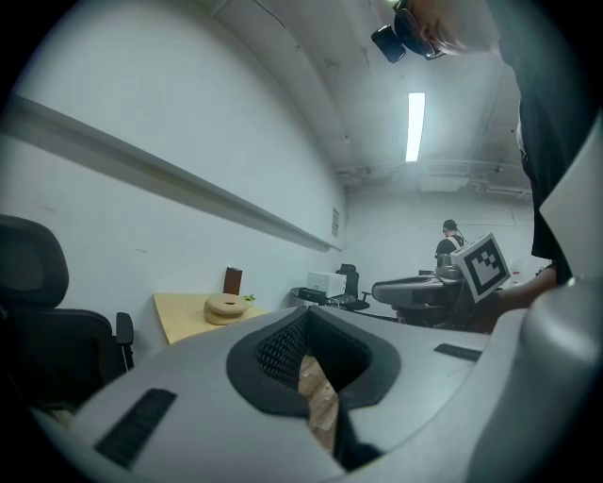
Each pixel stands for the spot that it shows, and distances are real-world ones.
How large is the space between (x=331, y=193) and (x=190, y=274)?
251.5 centimetres

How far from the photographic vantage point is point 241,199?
3.411 ft

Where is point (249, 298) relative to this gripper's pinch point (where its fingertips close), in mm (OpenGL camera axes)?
(-372, -346, -781)

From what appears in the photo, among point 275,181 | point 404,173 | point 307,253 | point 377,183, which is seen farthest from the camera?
point 377,183

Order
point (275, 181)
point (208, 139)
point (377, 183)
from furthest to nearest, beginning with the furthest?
1. point (377, 183)
2. point (275, 181)
3. point (208, 139)

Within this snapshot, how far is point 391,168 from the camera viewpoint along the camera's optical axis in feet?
8.201

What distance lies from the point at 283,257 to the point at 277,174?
94.4cm

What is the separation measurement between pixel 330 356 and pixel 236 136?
1328 mm

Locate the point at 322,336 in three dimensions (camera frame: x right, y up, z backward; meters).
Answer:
(0.014, -0.067, -0.087)

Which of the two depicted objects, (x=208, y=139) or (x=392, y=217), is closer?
(x=208, y=139)

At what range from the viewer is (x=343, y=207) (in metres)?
3.352

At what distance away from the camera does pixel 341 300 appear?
144.0cm

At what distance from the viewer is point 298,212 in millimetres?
1696

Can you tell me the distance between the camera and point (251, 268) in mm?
1295

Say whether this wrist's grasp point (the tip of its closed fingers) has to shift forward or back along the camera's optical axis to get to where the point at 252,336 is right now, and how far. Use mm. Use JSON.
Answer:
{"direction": "back", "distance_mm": 44}

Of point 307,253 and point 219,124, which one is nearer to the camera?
point 219,124

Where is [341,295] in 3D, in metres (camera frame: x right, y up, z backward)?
(0.460, -0.669, -1.604)

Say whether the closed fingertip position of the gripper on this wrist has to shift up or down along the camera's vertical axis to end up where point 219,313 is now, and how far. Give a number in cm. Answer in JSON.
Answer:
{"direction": "down", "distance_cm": 29.3}

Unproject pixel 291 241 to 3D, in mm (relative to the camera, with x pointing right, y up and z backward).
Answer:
(-149, -16, -1859)

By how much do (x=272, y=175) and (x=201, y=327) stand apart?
1299 mm

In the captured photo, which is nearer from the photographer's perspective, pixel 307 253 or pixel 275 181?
pixel 275 181

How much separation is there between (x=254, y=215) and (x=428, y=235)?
3.360m

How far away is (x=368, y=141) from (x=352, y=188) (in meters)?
1.527

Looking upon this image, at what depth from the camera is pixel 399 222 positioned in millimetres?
2843

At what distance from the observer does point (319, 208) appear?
2.208m

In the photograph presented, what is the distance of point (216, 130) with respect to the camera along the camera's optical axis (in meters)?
0.756

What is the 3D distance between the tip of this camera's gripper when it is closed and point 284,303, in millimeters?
1809
